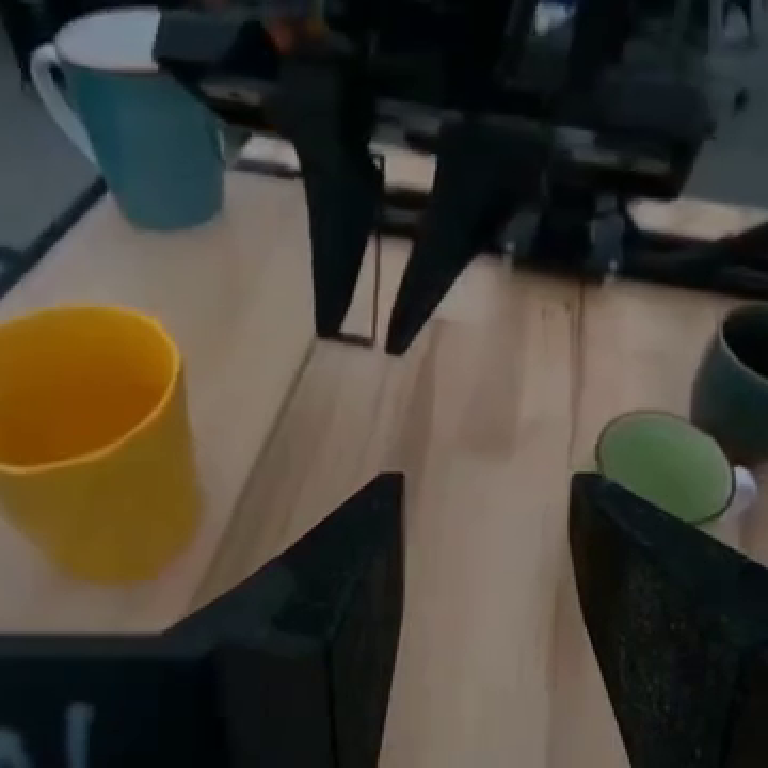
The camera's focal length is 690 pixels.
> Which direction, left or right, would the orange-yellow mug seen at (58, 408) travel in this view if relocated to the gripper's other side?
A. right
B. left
A. right
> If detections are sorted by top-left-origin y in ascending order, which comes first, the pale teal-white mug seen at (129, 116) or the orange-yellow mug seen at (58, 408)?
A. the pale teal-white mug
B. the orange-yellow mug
A. the pale teal-white mug
